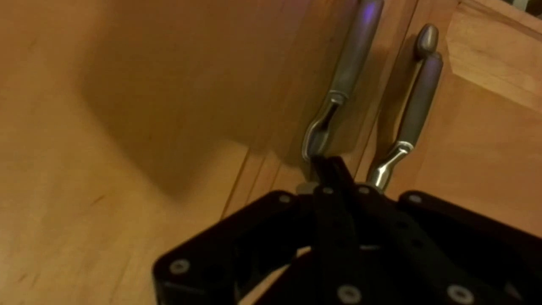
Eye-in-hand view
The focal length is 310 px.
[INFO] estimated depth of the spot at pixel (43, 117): 7.8 in.
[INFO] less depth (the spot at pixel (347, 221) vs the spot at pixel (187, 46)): The spot at pixel (347, 221).
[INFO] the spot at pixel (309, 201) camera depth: 5.0 in.
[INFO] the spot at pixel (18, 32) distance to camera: 7.8 in.
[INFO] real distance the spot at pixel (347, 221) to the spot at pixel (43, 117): 7.9 in.
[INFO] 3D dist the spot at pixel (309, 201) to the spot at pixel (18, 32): 8.4 in.
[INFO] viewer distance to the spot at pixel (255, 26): 8.4 in.
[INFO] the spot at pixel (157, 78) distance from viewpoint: 8.1 in.
